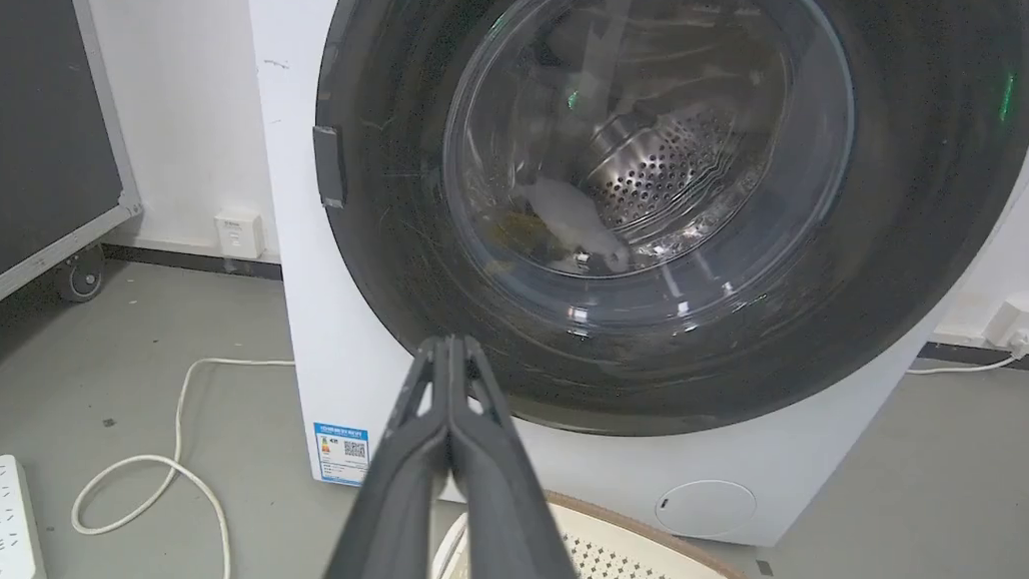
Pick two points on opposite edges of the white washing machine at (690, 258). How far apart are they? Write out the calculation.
True size ≈ 55.2 cm
Endpoints: (282, 258), (973, 258)
Size in pixels = 973 - 282 = 691 px
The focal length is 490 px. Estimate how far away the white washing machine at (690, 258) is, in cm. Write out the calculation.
Distance from the camera = focal length × true size / size in pixels = 490 × 55.2 / 691 = 39.1 cm
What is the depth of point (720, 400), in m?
0.428
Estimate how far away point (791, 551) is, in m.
0.642
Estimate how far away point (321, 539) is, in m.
0.622
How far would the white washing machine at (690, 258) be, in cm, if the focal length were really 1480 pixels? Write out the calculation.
Distance from the camera = focal length × true size / size in pixels = 1480 × 55.2 / 691 = 118.2 cm
